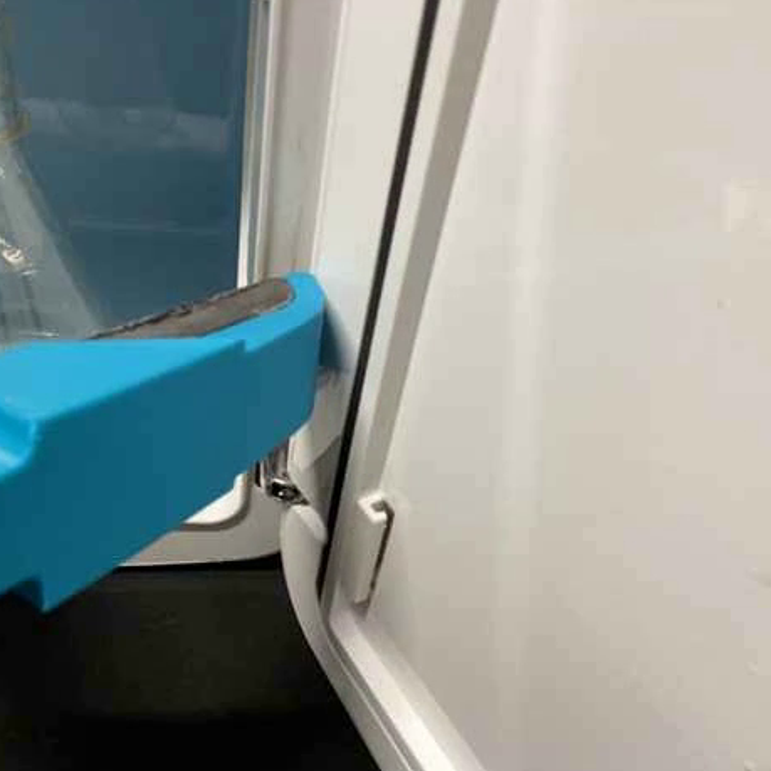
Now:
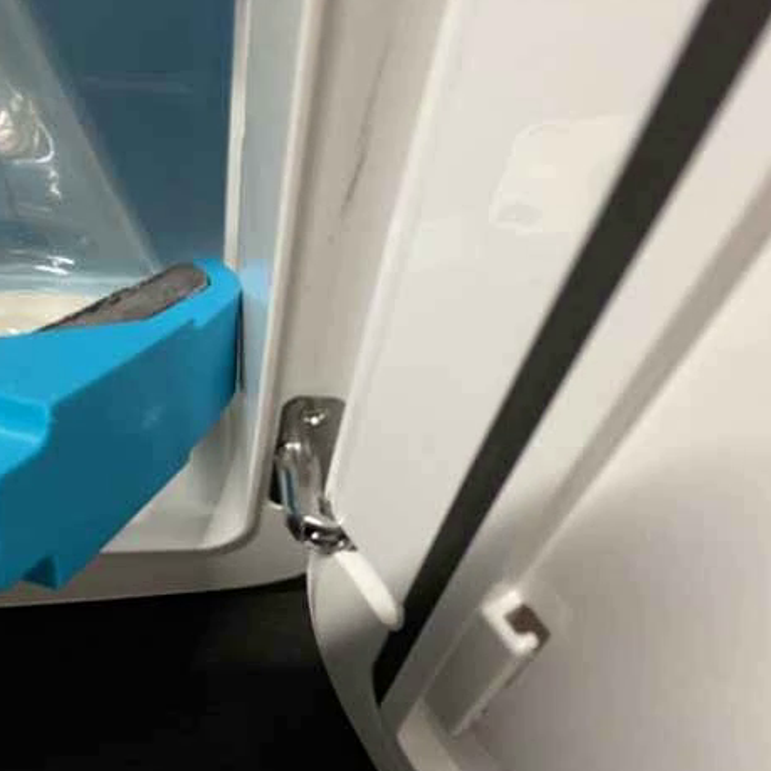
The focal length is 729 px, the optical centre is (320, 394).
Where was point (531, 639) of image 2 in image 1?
[383, 514]
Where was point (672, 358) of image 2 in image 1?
[409, 343]
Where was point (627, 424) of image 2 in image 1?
[401, 379]
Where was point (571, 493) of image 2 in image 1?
[388, 421]
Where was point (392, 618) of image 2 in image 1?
[323, 535]
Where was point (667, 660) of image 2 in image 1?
[435, 504]
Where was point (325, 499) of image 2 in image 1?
[286, 469]
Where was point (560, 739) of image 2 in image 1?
[406, 584]
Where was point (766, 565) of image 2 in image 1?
[453, 434]
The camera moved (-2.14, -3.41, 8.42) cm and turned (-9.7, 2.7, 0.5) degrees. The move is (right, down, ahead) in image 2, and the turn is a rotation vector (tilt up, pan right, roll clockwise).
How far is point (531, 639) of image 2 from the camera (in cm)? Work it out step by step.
Same point in image 1: (383, 514)
Lens distortion: small
Corrected for the turn = (383, 514) rotated by (9.7, -2.7, -0.5) degrees = (348, 389)
Shift in y = 389 - 639 = -250 px
Pixels from centre = 389 - 394 = -5 px
Depth = (focal length * move down - pixels from centre * move ahead) / shift = (729 * (-3.41) - (-5) * 8.42) / (-250) = (-2485.89 - (-42.1)) / (-250) = -2443.79 / (-250) = 9.8 cm
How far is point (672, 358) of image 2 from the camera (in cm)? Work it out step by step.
Same point in image 1: (409, 343)
Lens distortion: small
Corrected for the turn = (409, 343) rotated by (9.7, -2.7, -0.5) degrees = (375, 216)
Shift in x = 375 - 672 = -297 px
Pixels from centre = 375 - 320 = 55 px
Depth = (focal length * move right - pixels from centre * move ahead) / shift = (729 * (-2.14) - 55 * 8.42) / (-297) = (-1560.06 - 463.1) / (-297) = -2023.16 / (-297) = 6.8 cm
